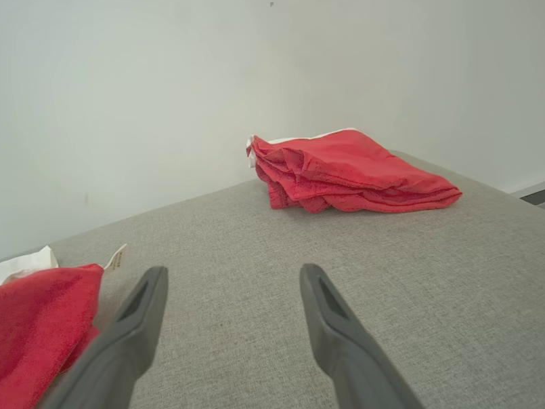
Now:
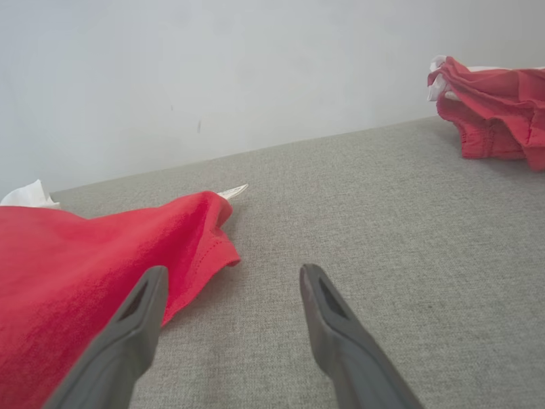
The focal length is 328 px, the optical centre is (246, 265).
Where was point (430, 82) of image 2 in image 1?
[248, 154]
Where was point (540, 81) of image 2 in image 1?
[295, 154]
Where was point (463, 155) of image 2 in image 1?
[272, 207]
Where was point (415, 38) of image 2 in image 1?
[254, 113]
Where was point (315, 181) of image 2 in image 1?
[166, 240]
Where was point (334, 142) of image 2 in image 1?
[190, 204]
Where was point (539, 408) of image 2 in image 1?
[274, 379]
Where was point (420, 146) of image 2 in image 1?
[248, 202]
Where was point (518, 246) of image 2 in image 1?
[287, 271]
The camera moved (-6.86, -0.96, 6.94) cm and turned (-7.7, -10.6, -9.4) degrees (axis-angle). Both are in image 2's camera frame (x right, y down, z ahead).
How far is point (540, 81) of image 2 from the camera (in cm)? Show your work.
Same point in image 1: (295, 154)
Lens distortion: too large to triangulate
Estimated depth ≈ 19.1 cm
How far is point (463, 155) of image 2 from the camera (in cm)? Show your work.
Same point in image 1: (272, 207)
Lens distortion: small
With the camera's turn undone = (272, 207) rotated by (7.7, 10.6, 9.4) degrees = (350, 168)
Parallax in x = 350 − 463 = -113 px
Pixels from centre = 350 − 246 = 104 px
Depth = (focal length × move right − pixels from centre × move ahead) / parallax = (328 × (-6.86) − 104 × 6.94) / (-113) = (-2250.08 − 721.76) / (-113) = -2971.84 / (-113) = 26.3 cm
